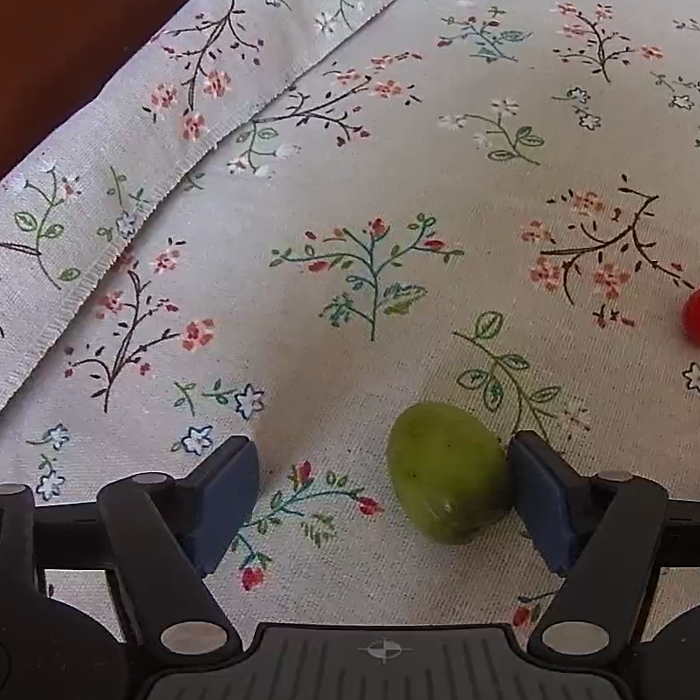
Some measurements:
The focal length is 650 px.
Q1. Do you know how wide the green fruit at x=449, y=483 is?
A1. 0.029 metres

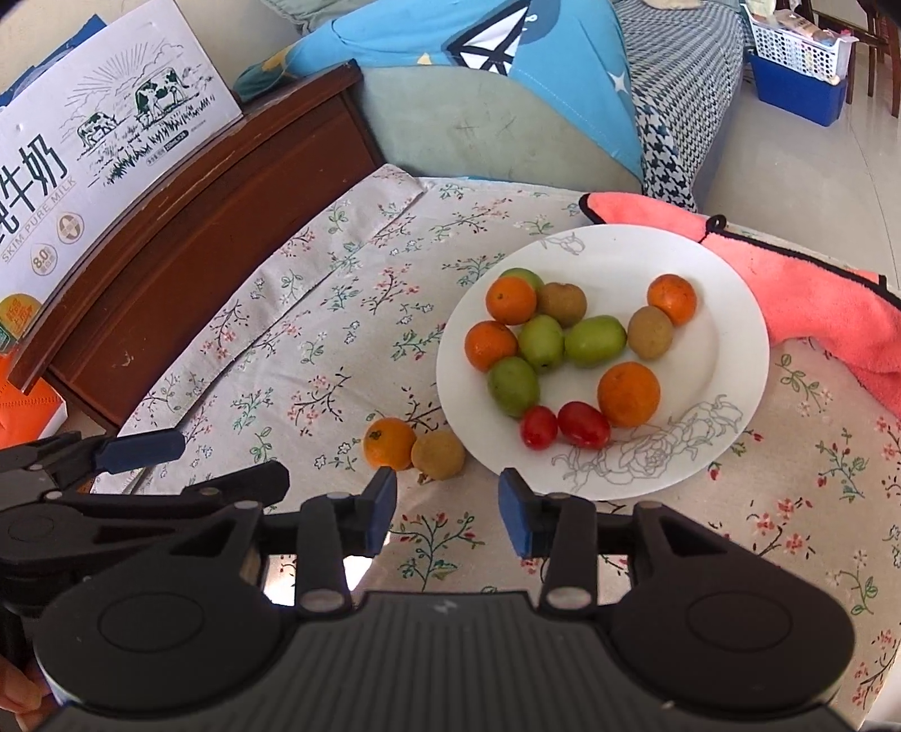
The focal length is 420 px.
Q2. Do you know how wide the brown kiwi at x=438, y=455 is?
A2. 0.029 metres

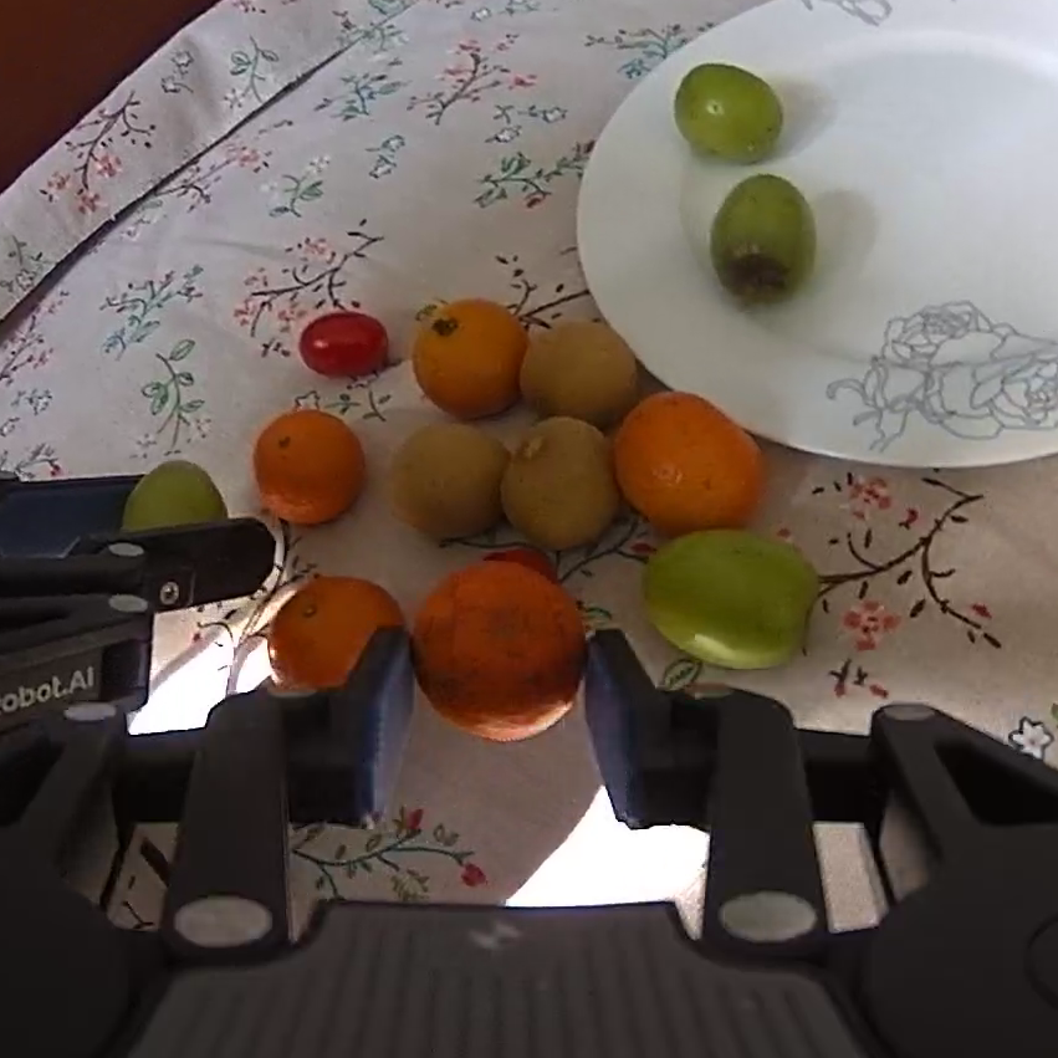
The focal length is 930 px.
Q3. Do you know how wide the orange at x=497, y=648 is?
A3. 0.027 metres

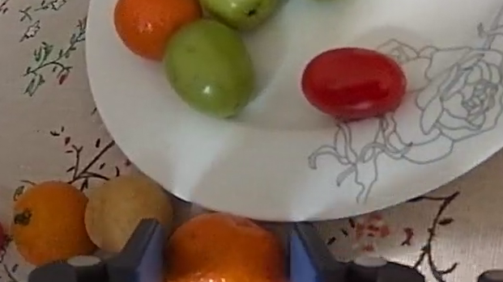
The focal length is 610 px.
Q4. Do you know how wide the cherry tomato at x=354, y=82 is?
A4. 0.021 metres

